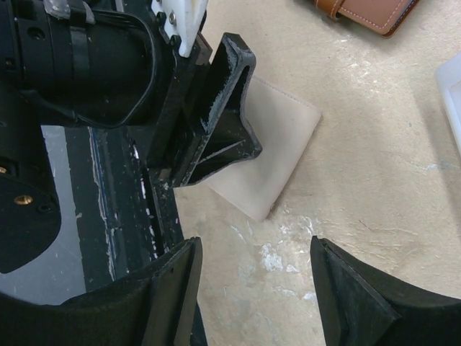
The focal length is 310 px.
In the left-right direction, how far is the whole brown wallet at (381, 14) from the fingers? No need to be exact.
Best guess: 0.09 m right.

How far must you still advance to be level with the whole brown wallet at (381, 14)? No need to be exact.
Around 0.15 m forward.

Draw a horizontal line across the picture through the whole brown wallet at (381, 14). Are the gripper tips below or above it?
In the picture, the gripper tips are below the whole brown wallet at (381, 14).

